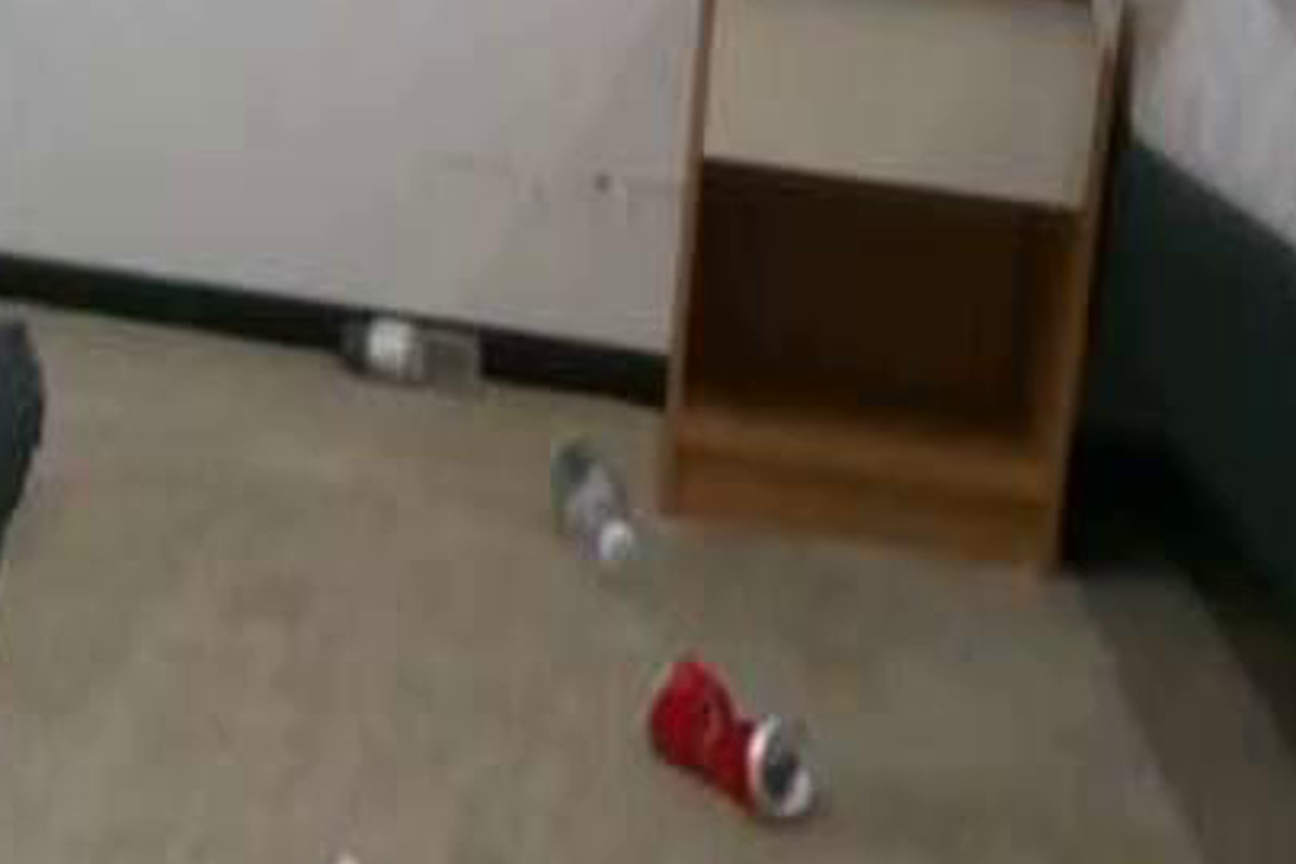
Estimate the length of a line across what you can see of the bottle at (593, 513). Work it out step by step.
Physical span: about 12.6 cm
Edges: (571, 441), (610, 567)
Span in pixels = sqrt((610 - 571)^2 + (567 - 441)^2) = 132 px
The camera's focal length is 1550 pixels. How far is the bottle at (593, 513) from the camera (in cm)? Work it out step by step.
Distance = focal length * physical span / span in pixels = 1550 * 12.6 / 132 = 148.0 cm
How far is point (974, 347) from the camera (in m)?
1.697
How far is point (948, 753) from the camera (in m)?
1.185
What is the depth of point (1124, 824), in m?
1.118
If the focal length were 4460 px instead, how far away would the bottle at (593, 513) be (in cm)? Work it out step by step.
Distance = focal length * physical span / span in pixels = 4460 * 12.6 / 132 = 425.7 cm
